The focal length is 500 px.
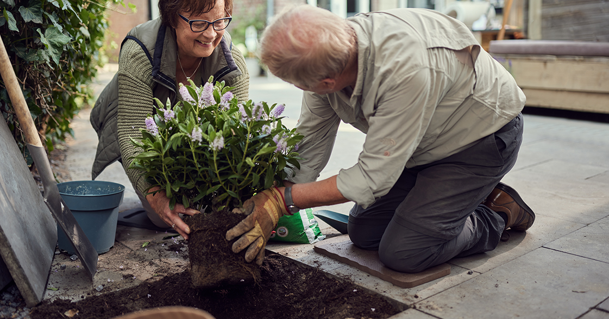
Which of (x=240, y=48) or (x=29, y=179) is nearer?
(x=29, y=179)

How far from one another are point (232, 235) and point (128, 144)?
693mm

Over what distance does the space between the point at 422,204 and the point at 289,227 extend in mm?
627

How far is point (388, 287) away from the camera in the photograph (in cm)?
183

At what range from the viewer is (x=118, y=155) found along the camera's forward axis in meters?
2.46

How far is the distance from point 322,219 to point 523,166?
181 centimetres

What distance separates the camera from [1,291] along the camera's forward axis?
178 cm

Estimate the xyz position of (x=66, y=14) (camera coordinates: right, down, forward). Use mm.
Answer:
(-1217, -740, 2569)

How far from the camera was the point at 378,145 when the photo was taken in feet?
5.32

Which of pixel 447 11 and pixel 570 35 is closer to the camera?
pixel 570 35

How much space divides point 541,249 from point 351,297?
907 millimetres

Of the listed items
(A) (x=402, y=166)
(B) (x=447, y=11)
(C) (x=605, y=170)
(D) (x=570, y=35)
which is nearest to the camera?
(A) (x=402, y=166)

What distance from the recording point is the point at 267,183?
1.78m

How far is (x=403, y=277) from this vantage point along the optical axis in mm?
1848

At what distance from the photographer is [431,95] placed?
5.38 feet

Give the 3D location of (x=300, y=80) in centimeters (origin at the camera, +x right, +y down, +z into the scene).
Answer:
(-1, -25, 159)

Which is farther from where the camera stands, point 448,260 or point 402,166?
point 448,260

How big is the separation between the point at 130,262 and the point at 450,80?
4.86 ft

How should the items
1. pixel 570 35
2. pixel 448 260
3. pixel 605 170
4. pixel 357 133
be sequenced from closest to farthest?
1. pixel 448 260
2. pixel 605 170
3. pixel 357 133
4. pixel 570 35

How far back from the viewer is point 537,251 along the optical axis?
2.09 meters

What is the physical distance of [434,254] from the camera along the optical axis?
1907 mm

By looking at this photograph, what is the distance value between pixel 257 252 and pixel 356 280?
39cm

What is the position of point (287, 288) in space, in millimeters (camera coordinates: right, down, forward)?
(-64, 493, 1924)
